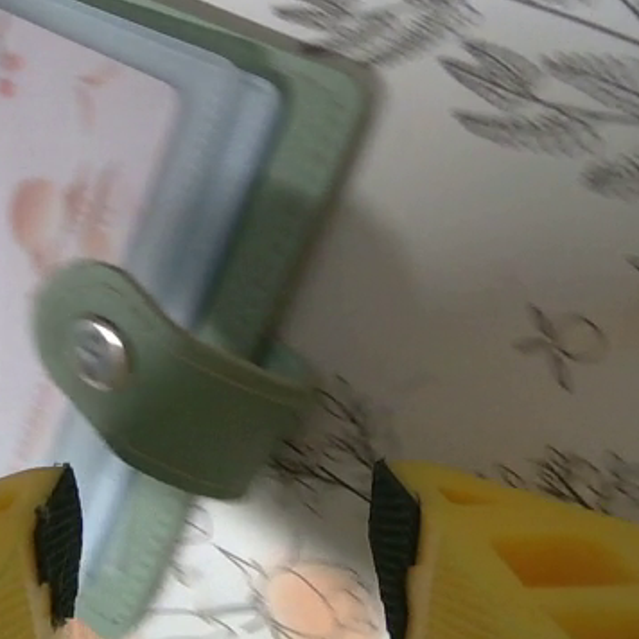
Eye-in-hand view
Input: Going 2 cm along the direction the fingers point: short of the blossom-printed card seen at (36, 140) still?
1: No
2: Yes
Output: 2: Yes
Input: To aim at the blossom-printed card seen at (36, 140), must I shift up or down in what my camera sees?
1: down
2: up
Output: 2: up
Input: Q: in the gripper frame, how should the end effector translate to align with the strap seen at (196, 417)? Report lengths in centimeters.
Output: left 0.4 cm and up 1.1 cm
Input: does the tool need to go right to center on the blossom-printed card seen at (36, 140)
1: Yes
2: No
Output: 2: No
